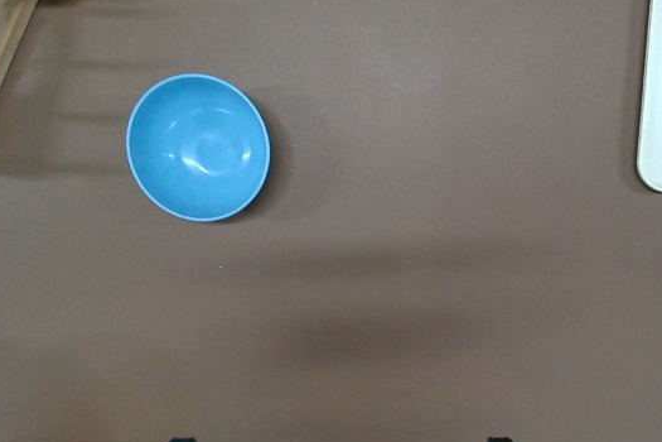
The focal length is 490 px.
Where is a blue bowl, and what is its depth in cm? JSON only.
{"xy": [198, 143], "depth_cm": 49.4}
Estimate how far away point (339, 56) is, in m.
0.484
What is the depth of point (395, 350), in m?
0.552
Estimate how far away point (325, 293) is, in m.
0.538
